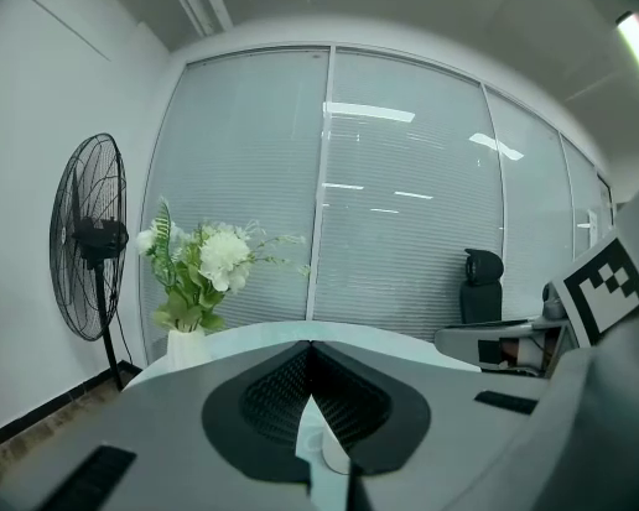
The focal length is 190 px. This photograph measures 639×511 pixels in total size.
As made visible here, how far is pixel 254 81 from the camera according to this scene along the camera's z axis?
0.837 meters

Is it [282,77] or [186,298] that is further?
[282,77]

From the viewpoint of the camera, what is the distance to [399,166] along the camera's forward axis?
0.851 m

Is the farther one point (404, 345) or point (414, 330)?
point (414, 330)

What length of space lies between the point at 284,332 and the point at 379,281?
49.6 centimetres

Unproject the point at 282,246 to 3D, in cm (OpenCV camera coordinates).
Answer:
(-17.4, -4.1, 87.9)

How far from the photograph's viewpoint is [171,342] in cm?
19.5

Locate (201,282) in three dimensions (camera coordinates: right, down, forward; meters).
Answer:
(-0.143, 0.034, 0.204)

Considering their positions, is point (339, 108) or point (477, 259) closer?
point (477, 259)

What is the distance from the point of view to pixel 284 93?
0.840 metres

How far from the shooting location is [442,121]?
32.69 inches

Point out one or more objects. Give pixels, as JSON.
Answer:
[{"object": "tall black pedestal fan", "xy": [89, 243]}]

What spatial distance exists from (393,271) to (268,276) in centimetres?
60.7

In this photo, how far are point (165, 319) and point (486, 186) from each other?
1423 mm

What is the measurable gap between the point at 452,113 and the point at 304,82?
90.8 cm

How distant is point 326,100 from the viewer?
2.743 ft

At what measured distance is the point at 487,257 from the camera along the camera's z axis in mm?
737

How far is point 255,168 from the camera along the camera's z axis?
865 millimetres
